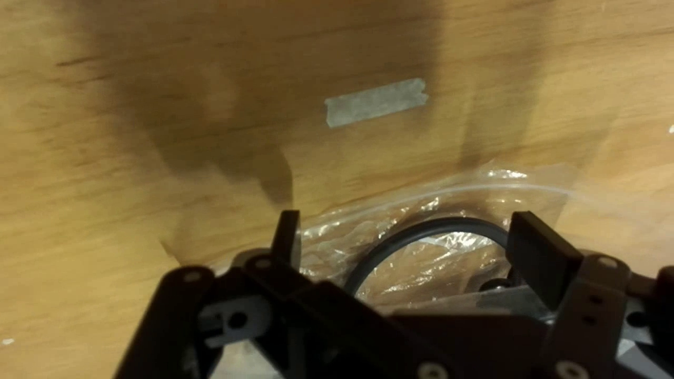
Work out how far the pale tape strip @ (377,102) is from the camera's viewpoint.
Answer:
5.8in
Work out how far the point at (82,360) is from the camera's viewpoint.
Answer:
8.4in
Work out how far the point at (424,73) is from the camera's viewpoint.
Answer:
5.7in
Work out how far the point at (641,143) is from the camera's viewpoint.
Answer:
8.1in
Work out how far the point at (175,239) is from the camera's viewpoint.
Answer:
6.7in
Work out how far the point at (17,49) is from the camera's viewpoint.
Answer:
4.3in
